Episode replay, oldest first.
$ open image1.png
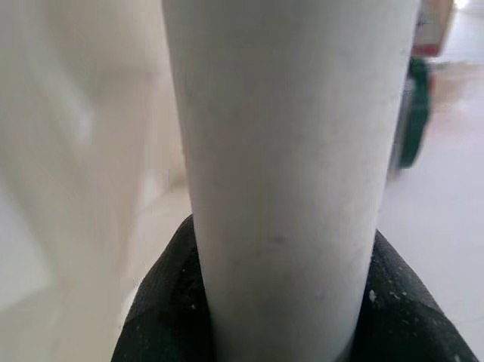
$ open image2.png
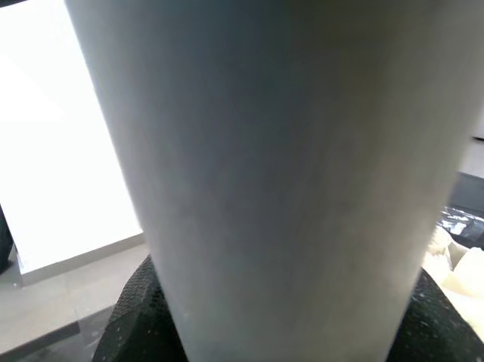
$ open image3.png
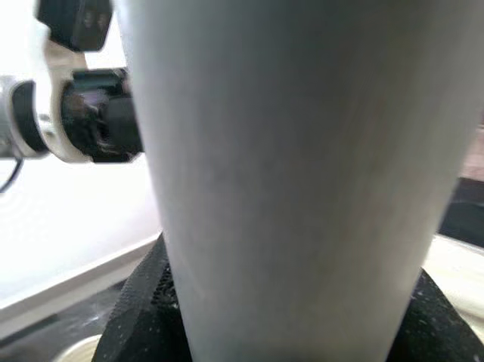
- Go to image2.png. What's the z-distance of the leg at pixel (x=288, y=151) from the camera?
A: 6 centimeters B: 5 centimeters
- B: 5 centimeters
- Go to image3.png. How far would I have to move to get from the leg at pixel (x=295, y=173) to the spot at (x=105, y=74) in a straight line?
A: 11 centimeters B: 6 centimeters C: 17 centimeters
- C: 17 centimeters
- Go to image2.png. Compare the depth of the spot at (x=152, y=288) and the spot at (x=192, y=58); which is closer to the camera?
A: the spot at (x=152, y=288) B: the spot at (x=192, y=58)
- B: the spot at (x=192, y=58)
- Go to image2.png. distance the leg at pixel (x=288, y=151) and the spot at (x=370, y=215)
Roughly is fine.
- 2 centimeters
